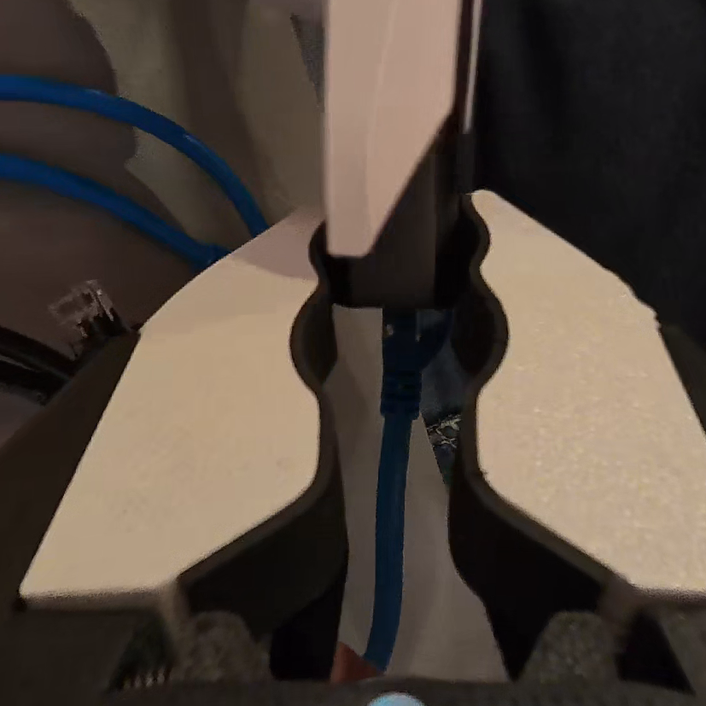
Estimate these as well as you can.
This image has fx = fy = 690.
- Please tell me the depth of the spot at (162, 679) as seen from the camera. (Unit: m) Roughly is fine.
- 0.07 meters
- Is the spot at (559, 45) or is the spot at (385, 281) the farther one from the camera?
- the spot at (559, 45)
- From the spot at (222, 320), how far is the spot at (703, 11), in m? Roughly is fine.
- 0.23 meters
